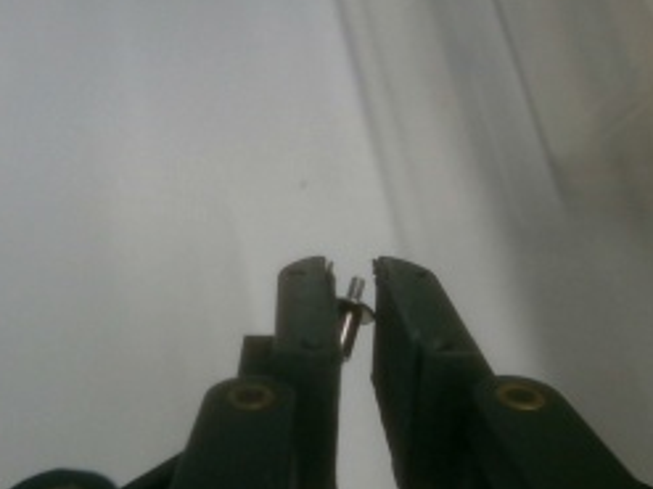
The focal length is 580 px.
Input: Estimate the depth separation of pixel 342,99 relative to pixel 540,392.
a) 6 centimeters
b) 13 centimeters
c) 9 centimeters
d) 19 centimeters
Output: b
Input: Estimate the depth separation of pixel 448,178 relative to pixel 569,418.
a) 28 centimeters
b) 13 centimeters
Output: b
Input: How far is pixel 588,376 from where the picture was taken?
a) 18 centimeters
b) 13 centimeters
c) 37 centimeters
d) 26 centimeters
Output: a
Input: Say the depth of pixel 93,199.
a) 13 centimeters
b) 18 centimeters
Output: b
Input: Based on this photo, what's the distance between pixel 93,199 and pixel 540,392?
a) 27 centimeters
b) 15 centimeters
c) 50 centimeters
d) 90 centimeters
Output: b
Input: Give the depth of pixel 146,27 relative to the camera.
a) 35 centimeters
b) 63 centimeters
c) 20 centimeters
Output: c
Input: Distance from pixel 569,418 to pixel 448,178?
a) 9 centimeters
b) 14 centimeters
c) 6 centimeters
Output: b
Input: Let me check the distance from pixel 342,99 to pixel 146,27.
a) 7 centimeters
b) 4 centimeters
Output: a
